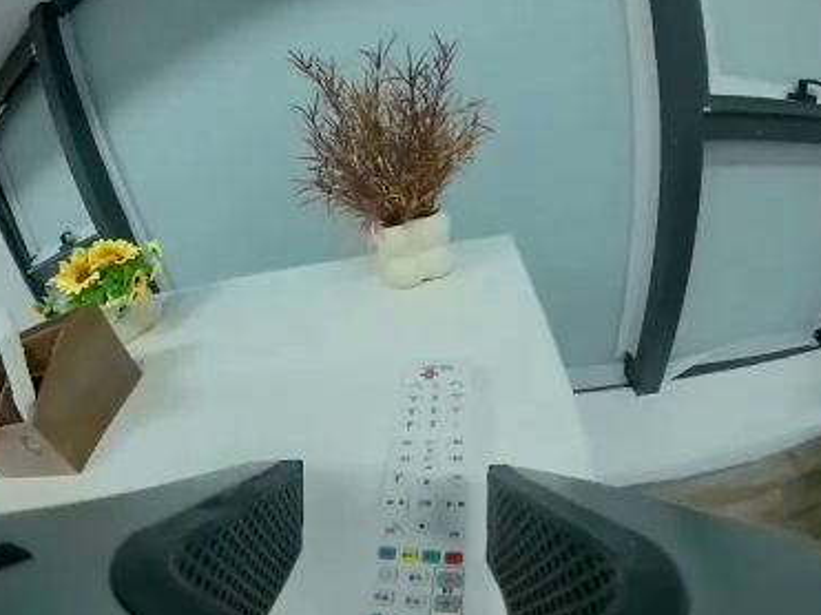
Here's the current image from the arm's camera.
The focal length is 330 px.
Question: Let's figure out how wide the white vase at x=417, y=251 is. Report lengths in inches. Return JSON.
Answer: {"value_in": 3.5}

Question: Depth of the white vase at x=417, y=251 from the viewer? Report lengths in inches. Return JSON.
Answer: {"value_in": 14.9}

